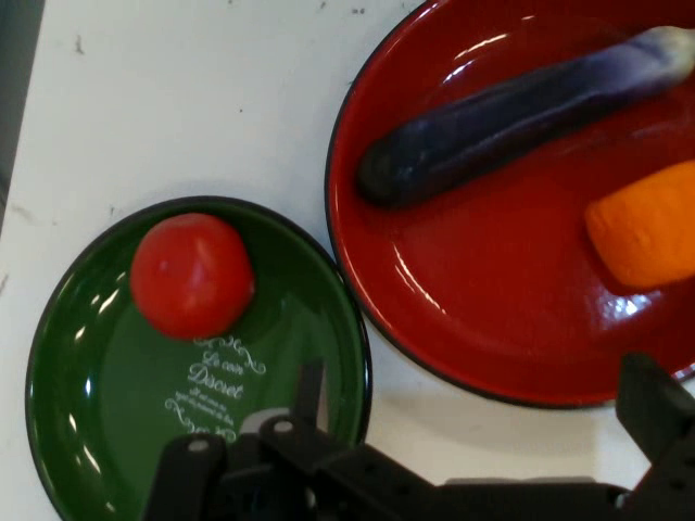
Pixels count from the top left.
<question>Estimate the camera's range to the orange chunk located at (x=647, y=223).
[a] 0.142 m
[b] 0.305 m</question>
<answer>b</answer>
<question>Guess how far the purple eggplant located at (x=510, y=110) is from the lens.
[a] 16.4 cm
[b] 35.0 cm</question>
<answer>b</answer>
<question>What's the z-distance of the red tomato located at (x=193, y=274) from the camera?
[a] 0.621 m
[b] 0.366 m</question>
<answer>b</answer>
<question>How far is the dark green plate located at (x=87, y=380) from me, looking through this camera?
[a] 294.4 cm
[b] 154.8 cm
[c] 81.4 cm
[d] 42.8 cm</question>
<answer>d</answer>
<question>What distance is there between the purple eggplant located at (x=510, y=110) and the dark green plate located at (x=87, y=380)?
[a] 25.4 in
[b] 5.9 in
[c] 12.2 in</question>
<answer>c</answer>
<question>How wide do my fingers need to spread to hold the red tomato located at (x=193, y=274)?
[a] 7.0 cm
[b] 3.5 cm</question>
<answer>a</answer>
